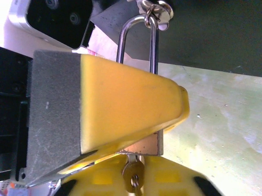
Q1. Estimate the distance between the fingertips and the padlock near (144, 146).
A1. The distance separating the padlock near (144, 146) from the fingertips is 3.0cm.

Q2. Estimate the distance between the fingertips and the key near (134, 176).
A2. The distance separating the key near (134, 176) from the fingertips is 1.4cm.

